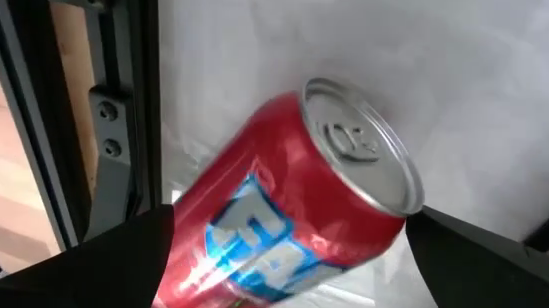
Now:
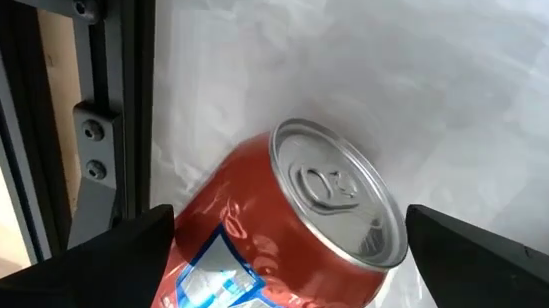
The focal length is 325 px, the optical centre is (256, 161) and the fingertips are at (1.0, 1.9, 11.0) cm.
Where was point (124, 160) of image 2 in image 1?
[136, 138]
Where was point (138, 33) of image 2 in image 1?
[144, 20]
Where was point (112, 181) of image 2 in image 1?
[127, 158]
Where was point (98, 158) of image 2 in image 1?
[113, 137]
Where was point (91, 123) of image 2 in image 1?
[105, 104]
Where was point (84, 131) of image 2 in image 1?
[99, 112]
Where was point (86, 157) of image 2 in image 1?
[102, 136]
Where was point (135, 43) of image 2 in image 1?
[141, 29]
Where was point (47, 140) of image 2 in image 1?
[64, 123]
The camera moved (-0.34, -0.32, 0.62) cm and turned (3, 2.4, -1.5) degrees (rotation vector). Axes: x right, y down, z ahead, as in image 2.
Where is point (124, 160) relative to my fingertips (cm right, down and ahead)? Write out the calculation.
Match in image 1: (136, 138)
Lens distortion: small
Without the rotation = (136, 138) rotated by (-3, -2.4, 1.5) degrees = (121, 151)
Shift in y = 151 - 160 = -9 px, too small to triangulate
Depth by eye: about 13.3 cm
Right of the camera = (x - centre x) * depth / focal length = (124 - 256) * 13.3 / 325 = -5.4 cm
Down from the camera = (y - centre y) * depth / focal length = (160 - 161) * 13.3 / 325 = 0.0 cm
From the fingertips = (right, down, depth) - fingertips = (-5.4, 0.0, 13.3) - (1.0, 1.9, 11.0) = (-6.4, -1.9, 2.3) cm
Between the fingers? no
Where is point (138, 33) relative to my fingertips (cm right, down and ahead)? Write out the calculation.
Match in image 1: (144, 20)
Lens distortion: small
Without the rotation = (144, 20) rotated by (-3, -2.4, 1.5) degrees = (135, 35)
Shift in x = 135 - 138 = -3 px, too small to triangulate
Depth by eye: about 11.4 cm
Right of the camera = (x - centre x) * depth / focal length = (138 - 256) * 11.4 / 325 = -4.1 cm
Down from the camera = (y - centre y) * depth / focal length = (33 - 161) * 11.4 / 325 = -4.5 cm
From the fingertips = (right, down, depth) - fingertips = (-4.1, -4.5, 11.4) - (1.0, 1.9, 11.0) = (-5.1, -6.4, 0.4) cm
Between the fingers? no
